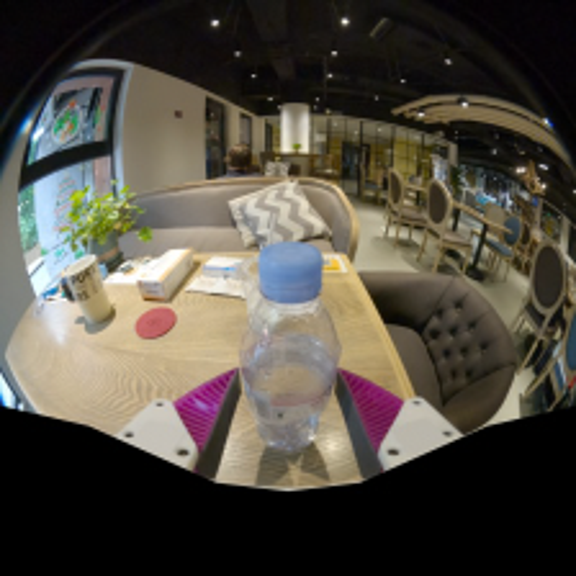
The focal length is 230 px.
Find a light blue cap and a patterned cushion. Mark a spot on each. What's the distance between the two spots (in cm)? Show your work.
Light blue cap: pixel (291, 273), depth ≈ 8.9 cm
Patterned cushion: pixel (286, 204), depth ≈ 121.4 cm
Gap in the image plane ≈ 46.1 cm
Depth gap = 121.4 - 8.9 = 112.5 cm
Straight-line distance = sqrt(gap in the image plane^2 + depth gap^2) = sqrt(46.1^2 + 112.5^2) = 121.6 cm
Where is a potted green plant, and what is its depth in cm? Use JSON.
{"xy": [111, 212], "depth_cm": 46.3}
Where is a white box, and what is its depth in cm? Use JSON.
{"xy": [160, 281], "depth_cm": 40.3}
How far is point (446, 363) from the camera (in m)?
0.537
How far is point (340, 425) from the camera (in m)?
0.225
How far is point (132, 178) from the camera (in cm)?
152.0
